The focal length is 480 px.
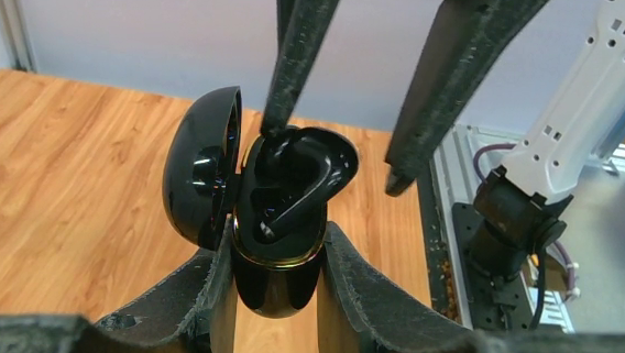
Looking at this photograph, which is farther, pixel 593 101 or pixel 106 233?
pixel 106 233

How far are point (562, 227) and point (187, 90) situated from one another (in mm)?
622

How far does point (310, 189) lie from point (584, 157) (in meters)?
0.441

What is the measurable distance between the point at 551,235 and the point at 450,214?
0.169 meters

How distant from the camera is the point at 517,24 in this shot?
108 millimetres

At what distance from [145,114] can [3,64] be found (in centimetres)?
29.0

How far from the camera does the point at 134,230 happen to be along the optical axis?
1.851ft

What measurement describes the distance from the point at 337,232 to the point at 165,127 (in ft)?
2.102

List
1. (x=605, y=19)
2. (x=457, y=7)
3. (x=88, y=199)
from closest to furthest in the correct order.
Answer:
(x=457, y=7)
(x=605, y=19)
(x=88, y=199)

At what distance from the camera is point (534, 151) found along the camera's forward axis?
1.605ft

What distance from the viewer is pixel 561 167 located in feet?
1.552

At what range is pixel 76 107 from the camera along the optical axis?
724mm

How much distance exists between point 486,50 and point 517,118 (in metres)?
0.794

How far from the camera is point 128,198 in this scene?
59.9cm

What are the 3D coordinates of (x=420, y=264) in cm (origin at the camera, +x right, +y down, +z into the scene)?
(13.3, 10.9, 59.7)

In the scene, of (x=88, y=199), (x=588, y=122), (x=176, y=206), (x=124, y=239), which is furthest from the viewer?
(x=88, y=199)

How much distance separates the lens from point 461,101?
0.363ft

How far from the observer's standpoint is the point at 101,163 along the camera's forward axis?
2.100 ft

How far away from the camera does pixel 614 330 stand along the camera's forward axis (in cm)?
56.7

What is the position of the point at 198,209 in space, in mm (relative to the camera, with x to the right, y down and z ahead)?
(-25, 7, 101)

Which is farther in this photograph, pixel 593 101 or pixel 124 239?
pixel 124 239

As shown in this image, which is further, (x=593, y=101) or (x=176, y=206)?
(x=593, y=101)

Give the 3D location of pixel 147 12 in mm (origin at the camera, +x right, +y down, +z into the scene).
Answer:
(-268, -266, 751)
